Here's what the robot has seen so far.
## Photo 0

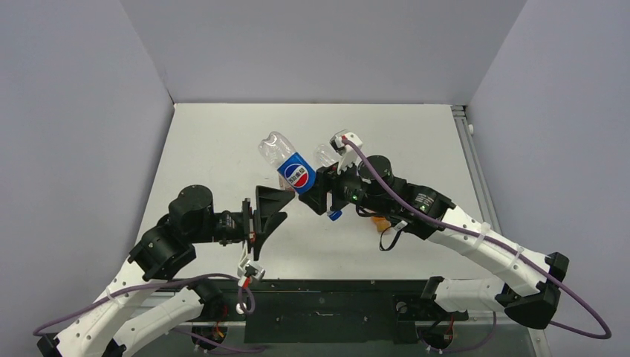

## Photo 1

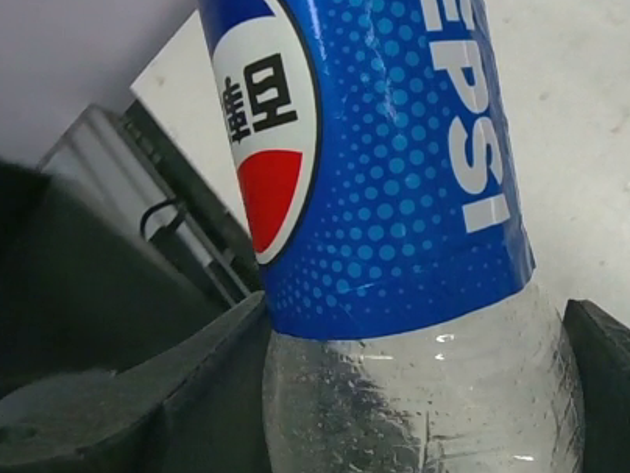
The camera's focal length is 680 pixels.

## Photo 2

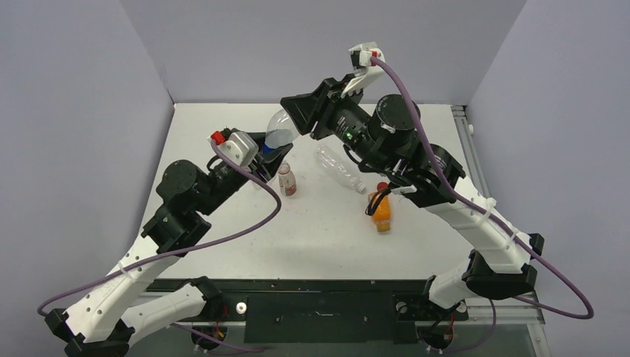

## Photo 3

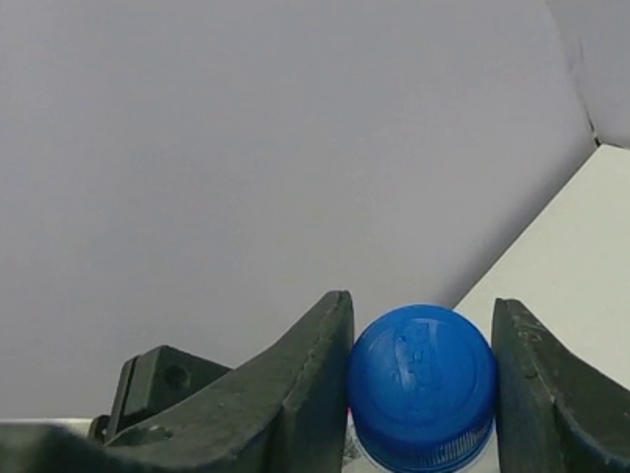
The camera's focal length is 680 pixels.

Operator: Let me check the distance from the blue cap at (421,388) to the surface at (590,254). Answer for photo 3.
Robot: Best guess: 78.4 cm.
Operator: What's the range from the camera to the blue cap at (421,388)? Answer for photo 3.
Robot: Around 12.0 cm.
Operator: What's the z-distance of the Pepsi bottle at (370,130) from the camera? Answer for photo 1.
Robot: That's 10.1 cm.
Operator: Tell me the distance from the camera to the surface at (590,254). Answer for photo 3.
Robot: Estimated at 82.8 cm.
